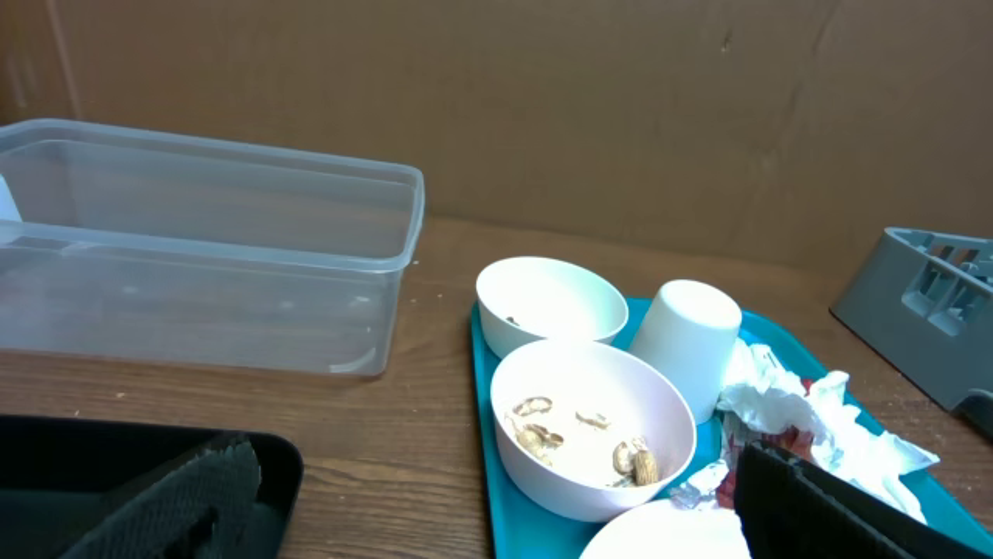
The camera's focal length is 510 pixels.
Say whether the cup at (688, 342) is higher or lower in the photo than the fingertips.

higher

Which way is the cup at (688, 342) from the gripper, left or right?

right

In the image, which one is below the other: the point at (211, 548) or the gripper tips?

the point at (211, 548)

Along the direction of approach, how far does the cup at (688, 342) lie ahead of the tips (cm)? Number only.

21.2

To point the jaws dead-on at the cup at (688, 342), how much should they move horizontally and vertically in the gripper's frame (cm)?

12.6 to the right, then 11.2 down

